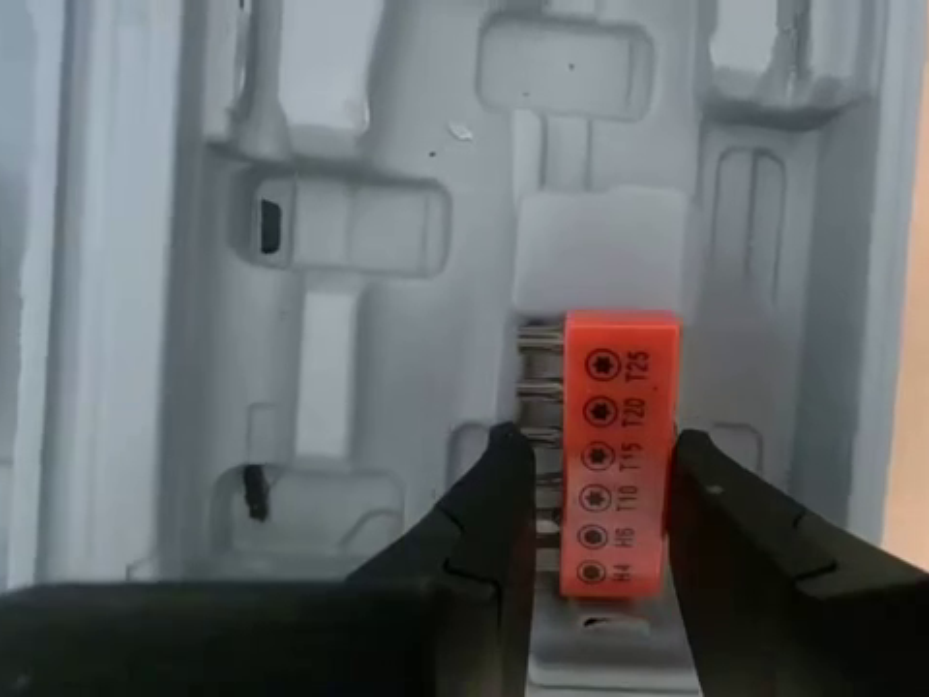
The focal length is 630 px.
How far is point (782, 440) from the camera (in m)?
0.12
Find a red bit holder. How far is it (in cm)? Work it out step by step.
Location: (624, 345)
Edge pixels: (619, 597), (622, 313)
Size in the image = √((622 − 619)² + (597 − 313)²) = 284 px
Actual size ≈ 4.6 cm
Depth = focal length × actual size / size in the image = 630 × 4.6 / 284 = 10.2 cm
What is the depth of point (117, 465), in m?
0.09
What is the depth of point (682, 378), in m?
0.11
